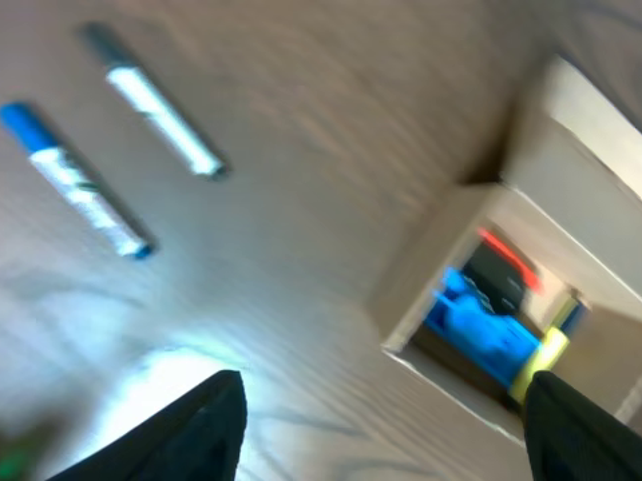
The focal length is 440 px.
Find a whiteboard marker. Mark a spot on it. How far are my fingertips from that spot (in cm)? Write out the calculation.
Where the fingertips would meet: at (377, 394), depth: about 9.5 cm
Whiteboard marker: at (50, 158), depth: about 31.5 cm
Ahead = object depth - fingertip depth = 31.5 - 9.5 = 22.0 cm
Right of the fingertips: about -24.3 cm
Down from the fingertips: about -9.5 cm
Distance = sqrt(ahead^2 + right^2 + down^2) = sqrt(22.0^2 + (-24.3)^2 + (-9.5)^2) = 34.1 cm
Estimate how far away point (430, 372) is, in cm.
32.5
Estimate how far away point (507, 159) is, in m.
0.39
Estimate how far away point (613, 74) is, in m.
0.40
